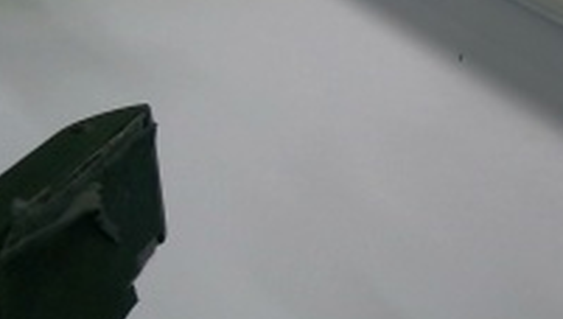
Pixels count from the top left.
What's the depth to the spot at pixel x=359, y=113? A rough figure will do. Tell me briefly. I'd estimate 230 millimeters.
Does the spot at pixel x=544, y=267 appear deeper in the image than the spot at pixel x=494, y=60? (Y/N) N
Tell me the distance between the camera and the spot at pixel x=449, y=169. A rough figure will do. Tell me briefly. Approximately 208 millimeters.
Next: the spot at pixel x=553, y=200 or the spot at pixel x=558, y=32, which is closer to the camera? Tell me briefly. The spot at pixel x=553, y=200, by the look of it.
